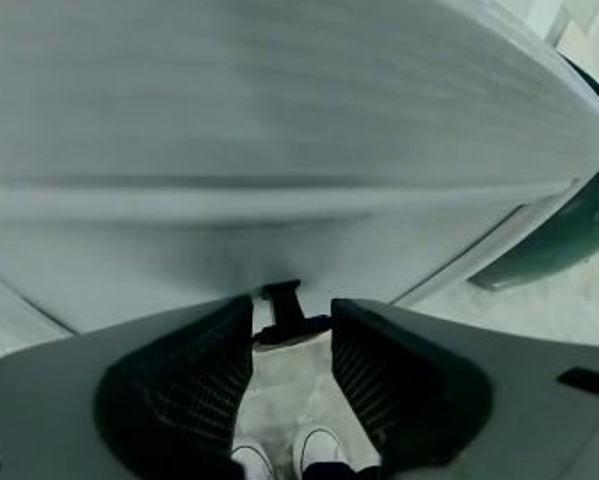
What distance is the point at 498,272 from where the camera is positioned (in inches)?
29.94

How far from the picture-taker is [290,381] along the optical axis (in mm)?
550

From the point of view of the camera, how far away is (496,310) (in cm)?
80.9

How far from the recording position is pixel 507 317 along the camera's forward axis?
803mm

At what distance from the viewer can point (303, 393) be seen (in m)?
0.543

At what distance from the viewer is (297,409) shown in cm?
52.5

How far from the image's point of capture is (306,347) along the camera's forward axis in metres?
0.598

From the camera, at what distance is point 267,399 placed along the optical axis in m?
0.519

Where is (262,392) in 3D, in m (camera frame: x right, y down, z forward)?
(-0.070, 0.305, 0.524)

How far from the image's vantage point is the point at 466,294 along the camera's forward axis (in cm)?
82.3
